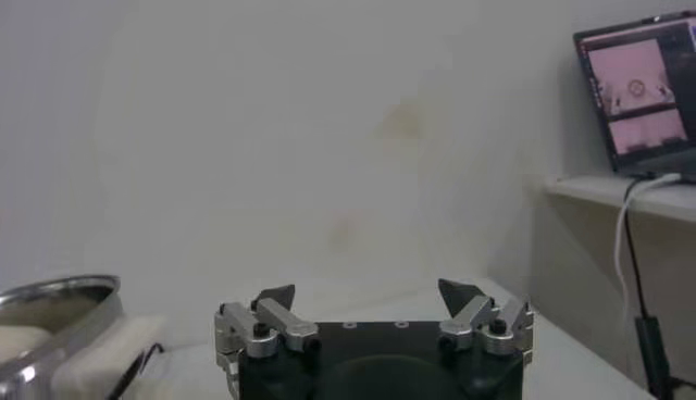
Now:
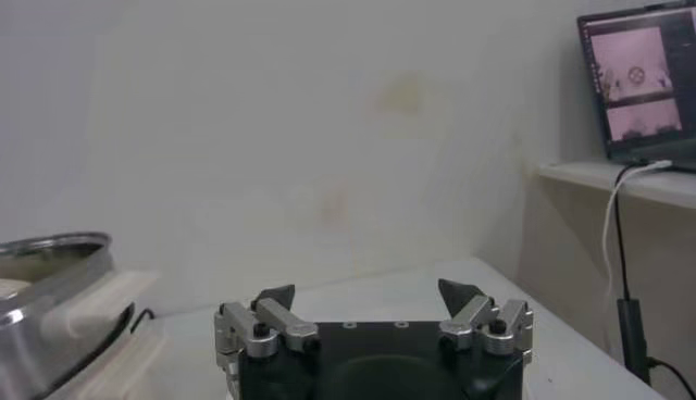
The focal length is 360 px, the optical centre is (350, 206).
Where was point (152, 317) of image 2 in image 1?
[162, 351]
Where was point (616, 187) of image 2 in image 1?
[625, 202]
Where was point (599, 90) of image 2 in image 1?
[601, 104]
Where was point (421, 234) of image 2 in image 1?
[429, 255]
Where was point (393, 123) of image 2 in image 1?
[396, 147]
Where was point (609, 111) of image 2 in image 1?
[612, 124]
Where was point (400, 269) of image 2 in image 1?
[410, 292]
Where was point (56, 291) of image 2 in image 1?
[66, 345]
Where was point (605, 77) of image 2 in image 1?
[605, 91]
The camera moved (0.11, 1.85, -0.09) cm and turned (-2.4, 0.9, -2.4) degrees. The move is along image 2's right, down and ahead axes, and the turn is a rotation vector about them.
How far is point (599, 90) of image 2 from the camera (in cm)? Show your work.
In image 1: (601, 104)
Lens distortion: small
With the camera's turn undone = (601, 104) rotated by (2.4, -0.9, 2.4) degrees = (600, 99)
Parallax in y = 99 - 90 = 9 px, too small to triangulate
Depth by eye ≈ 61.9 cm
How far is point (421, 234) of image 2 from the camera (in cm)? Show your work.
In image 1: (429, 255)
Lens distortion: small
With the camera's turn undone = (429, 255) rotated by (2.4, -0.9, 2.4) degrees = (421, 243)
Parallax in y = 243 - 234 = 9 px, too small to triangulate
Depth by eye ≈ 69.0 cm
